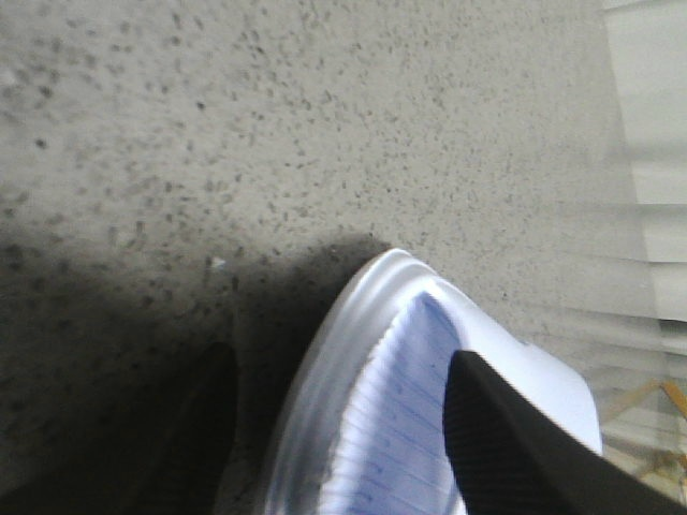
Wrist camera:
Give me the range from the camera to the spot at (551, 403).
Roughly 0.169 m
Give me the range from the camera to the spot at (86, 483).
Roughly 0.064 m
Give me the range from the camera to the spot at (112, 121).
Roughly 0.101 m
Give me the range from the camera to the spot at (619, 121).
Roughly 0.467 m
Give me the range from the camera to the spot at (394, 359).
Roughly 0.135 m
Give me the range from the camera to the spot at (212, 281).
Roughly 0.123 m
